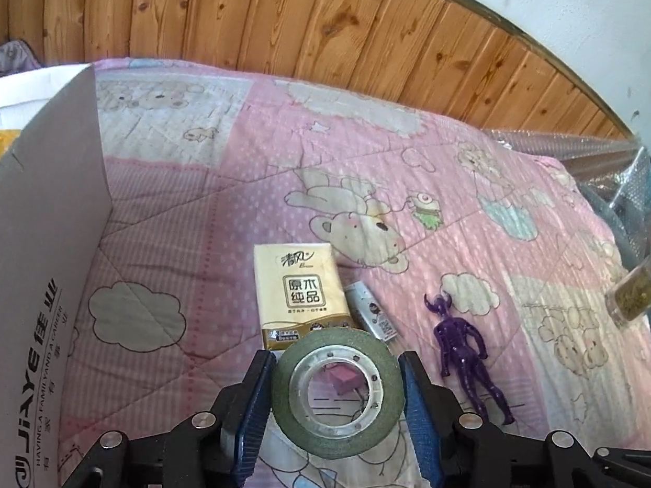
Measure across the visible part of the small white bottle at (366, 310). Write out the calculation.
Physical size ~ 4.8 cm
Edge pixels: (349, 284), (388, 342)
Size in pixels = sqrt((388 - 349)**2 + (342 - 284)**2) = 70 px
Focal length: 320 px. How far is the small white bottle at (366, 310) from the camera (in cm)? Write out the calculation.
Distance = focal length * physical size / size in pixels = 320 * 4.8 / 70 = 21.9 cm
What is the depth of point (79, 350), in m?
0.145
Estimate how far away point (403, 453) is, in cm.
17.3
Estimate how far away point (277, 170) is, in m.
0.286
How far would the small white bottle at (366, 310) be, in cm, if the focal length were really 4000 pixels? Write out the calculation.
Distance = focal length * physical size / size in pixels = 4000 * 4.8 / 70 = 274.3 cm
